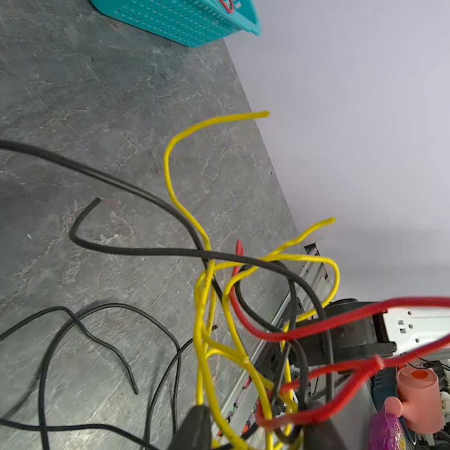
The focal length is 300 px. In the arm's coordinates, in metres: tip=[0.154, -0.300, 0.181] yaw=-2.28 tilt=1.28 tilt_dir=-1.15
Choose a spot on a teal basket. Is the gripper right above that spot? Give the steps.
Teal basket: pixel (181, 12)
Where the gripper would land: (4, 446)
Offset right in the picture ≈ -0.007 m, after correcting for the viewing angle (in raw pixels, the point is right of the landing spot)
Offset up in the picture ≈ 0.398 m
Picture right, in the arm's axes = (cos(yaw), sin(yaw)) = (cos(-2.28), sin(-2.28)) = (-0.651, -0.759)
Picture up, in the arm's axes = (-sin(yaw), cos(yaw)) = (0.759, -0.651)
Move = offset right * picture right + offset up * picture up = -0.007 * (-0.651, -0.759) + 0.398 * (0.759, -0.651) = (0.307, -0.254) m
New position = tip + move = (0.154, -0.300) + (0.307, -0.254) = (0.461, -0.554) m
Distance to move = sqrt(0.307^2 + (-0.254)^2) = 0.398 m
Lined up (within 0.02 m)? 0.398 >= 0.02, so no
